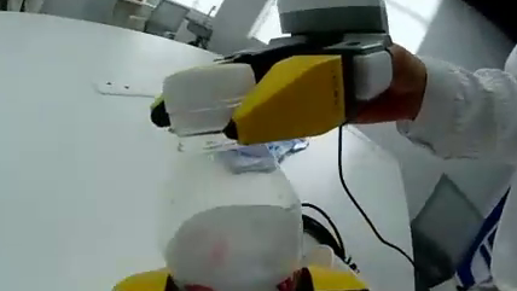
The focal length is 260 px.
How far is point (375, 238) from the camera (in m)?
0.41
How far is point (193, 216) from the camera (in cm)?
8.5
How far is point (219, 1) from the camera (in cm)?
300.8
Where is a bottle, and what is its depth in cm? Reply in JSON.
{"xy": [230, 236], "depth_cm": 8.3}
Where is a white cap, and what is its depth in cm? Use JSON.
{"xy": [203, 94], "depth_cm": 8.0}
